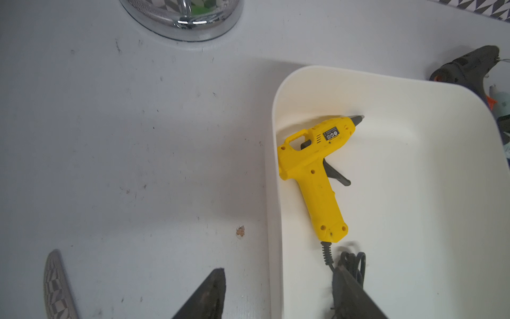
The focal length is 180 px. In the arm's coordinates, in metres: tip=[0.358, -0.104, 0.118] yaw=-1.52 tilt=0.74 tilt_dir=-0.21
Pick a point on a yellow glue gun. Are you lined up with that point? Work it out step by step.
Yellow glue gun: pixel (303, 165)
Going straight down, the gripper lands at: (239, 237)
Error right in the picture ≈ 0.065 m
Error up in the picture ≈ 0.071 m
Picture right, in the arm's axes = (cos(yaw), sin(yaw)) = (cos(-1.52), sin(-1.52)) = (0.051, -0.999)
Picture up, in the arm's axes = (-sin(yaw), cos(yaw)) = (0.999, 0.051)
Move = error right × picture right + error up × picture up = 0.065 × (0.051, -0.999) + 0.071 × (0.999, 0.051) = (0.074, -0.061) m
Target = tip + move = (0.358, -0.104) + (0.074, -0.061) = (0.432, -0.165) m
Distance to move = √(0.074² + (-0.061)²) = 0.096 m
Lined up (within 0.02 m)? 0.096 ≥ 0.02, so no
